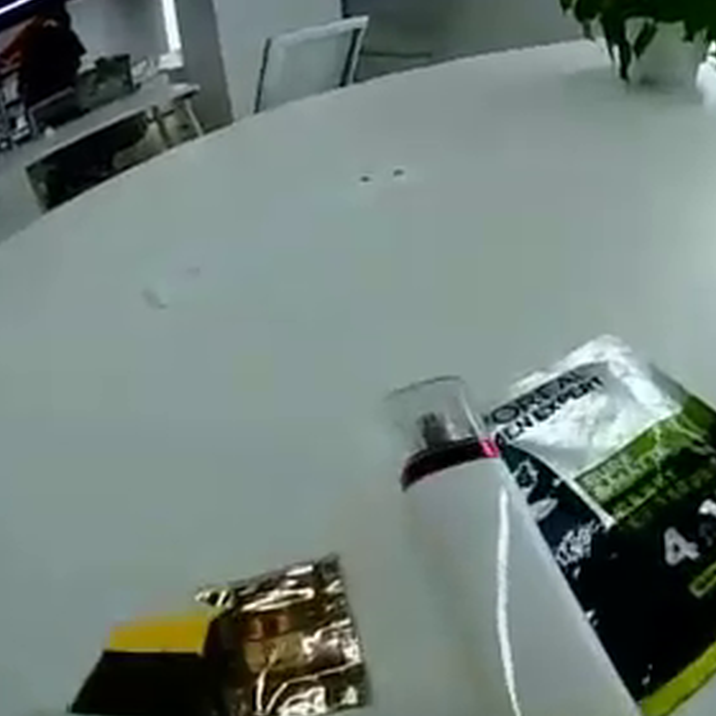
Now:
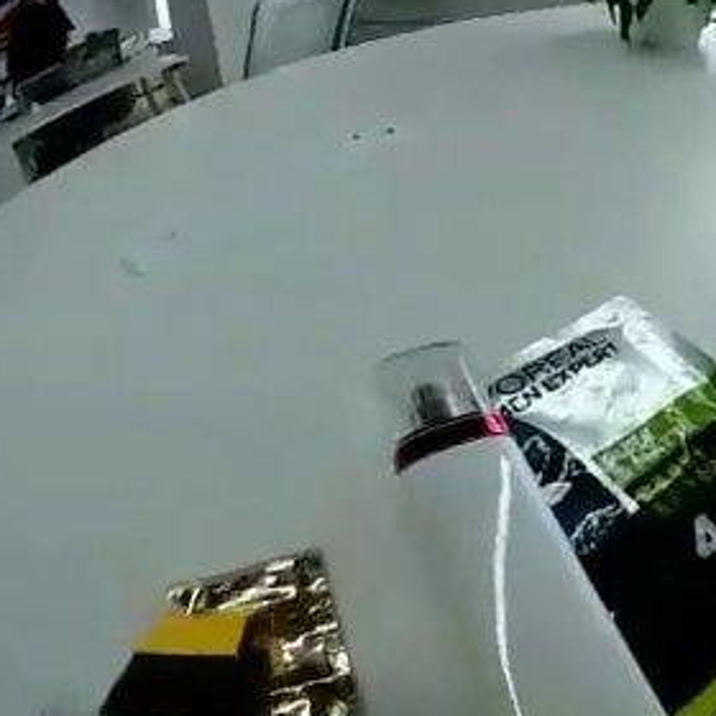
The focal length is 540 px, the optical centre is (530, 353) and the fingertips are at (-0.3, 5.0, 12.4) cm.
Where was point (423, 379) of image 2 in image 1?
[427, 410]
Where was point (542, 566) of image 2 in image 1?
[527, 572]
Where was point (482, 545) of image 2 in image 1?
[478, 553]
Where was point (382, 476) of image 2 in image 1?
[388, 493]
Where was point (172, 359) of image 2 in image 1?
[192, 387]
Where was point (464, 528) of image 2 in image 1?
[462, 539]
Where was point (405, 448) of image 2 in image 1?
[410, 468]
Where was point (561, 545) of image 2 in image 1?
[543, 555]
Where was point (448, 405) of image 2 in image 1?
[448, 432]
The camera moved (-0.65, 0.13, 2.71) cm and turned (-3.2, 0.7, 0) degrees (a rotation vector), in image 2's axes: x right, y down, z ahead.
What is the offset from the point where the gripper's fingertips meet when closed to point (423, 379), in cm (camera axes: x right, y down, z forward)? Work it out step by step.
Match in image 1: (427, 410)
Lens distortion: small
With the camera's turn undone = (427, 410) rotated by (3.2, -0.7, 0) degrees = (421, 380)
Disparity in x = 421 - 423 = -2 px, too small to triangulate
Estimated depth ~ 18.1 cm
Right of the camera = (x - centre x) * depth / focal length = (423 - 530) * 18.1 / 540 = -3.6 cm
Down from the camera = (y - centre y) * depth / focal length = (379 - 353) * 18.1 / 540 = 0.9 cm
Offset = (right, down, depth) - fingertips = (-3.6, 0.9, 18.1) - (-0.3, 5.0, 12.4) = (-3.3, -4.1, 5.7) cm
Between the fingers? no
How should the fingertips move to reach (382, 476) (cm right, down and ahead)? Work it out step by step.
Match in image 1: (388, 493)
Lens distortion: too large to triangulate
Estimated depth ~ 19.0 cm
Right of the camera ~ -5.5 cm
Down from the camera ~ 4.6 cm
Offset = (right, down, depth) - fingertips = (-5.5, 4.6, 19.0) - (-0.3, 5.0, 12.4) = (-5.2, -0.4, 6.6) cm
Between the fingers? no
